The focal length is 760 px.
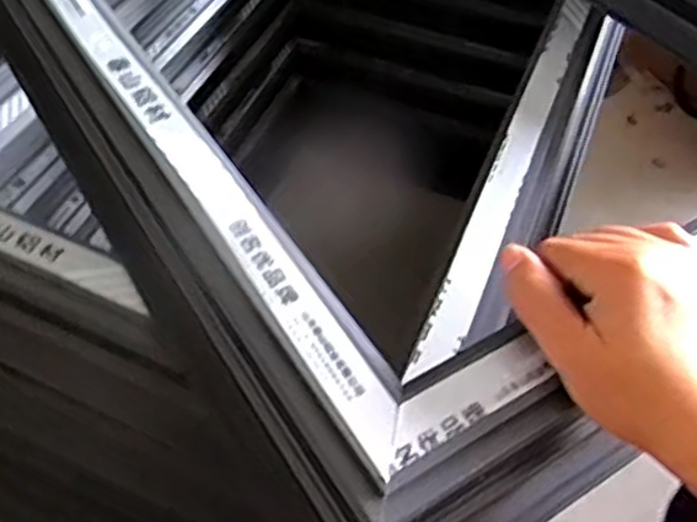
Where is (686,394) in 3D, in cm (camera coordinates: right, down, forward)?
(14.1, 5.4, 33.9)

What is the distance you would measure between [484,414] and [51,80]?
1.256 feet

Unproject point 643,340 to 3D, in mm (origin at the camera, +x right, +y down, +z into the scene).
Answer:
(122, 32, 333)

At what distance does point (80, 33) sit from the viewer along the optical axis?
487 mm

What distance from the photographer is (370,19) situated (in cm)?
119.8

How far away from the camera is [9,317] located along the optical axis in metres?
0.506

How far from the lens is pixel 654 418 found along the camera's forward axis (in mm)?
341

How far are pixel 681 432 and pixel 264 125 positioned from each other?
1.081 meters

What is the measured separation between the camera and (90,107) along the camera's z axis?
48.8cm

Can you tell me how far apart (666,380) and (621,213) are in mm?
1153

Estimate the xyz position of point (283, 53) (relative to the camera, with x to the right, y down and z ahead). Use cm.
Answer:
(-11.4, -35.5, 125.4)

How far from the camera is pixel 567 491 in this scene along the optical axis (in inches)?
15.71

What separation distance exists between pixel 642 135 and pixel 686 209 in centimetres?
20.8

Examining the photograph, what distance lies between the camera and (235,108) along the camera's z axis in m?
1.191

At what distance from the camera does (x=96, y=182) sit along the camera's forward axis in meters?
0.483

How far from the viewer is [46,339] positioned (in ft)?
1.659
